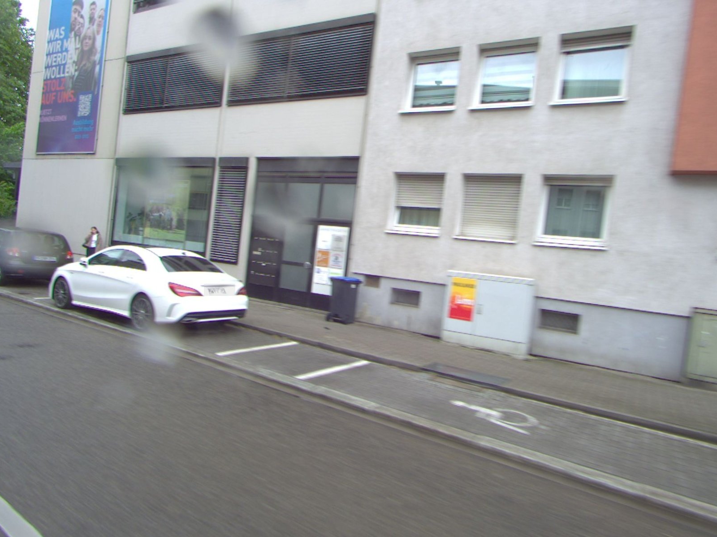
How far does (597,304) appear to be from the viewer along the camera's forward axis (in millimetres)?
8338

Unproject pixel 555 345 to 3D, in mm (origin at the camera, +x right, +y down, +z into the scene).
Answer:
(3965, 1490, 8672)

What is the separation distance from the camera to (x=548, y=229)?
30.5 ft

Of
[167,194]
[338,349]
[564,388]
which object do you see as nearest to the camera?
[564,388]

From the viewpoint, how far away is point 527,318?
843 centimetres

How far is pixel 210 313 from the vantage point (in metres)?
7.67

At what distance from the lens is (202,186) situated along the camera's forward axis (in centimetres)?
1852

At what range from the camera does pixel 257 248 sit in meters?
12.9

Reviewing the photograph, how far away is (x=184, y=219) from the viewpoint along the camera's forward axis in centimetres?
1472

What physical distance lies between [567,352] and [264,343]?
5.86 meters

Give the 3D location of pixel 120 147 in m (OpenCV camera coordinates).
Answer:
(-8.44, -4.12, 16.20)

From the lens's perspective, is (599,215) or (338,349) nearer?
(338,349)

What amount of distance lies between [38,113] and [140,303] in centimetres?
1611

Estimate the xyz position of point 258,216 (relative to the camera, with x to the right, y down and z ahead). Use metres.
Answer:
(-2.86, -1.45, 12.94)

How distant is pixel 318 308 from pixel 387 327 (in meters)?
2.16

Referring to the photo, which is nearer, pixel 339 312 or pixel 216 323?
pixel 216 323

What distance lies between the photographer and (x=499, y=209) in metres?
9.57

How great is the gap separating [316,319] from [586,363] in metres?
5.98

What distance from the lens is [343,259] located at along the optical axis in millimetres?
11460

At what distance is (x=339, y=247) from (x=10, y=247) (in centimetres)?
825

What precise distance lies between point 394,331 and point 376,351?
93.9 inches

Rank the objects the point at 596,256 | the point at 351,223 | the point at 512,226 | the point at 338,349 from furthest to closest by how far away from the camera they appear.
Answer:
the point at 351,223
the point at 512,226
the point at 596,256
the point at 338,349

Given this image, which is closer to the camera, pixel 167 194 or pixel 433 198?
pixel 433 198
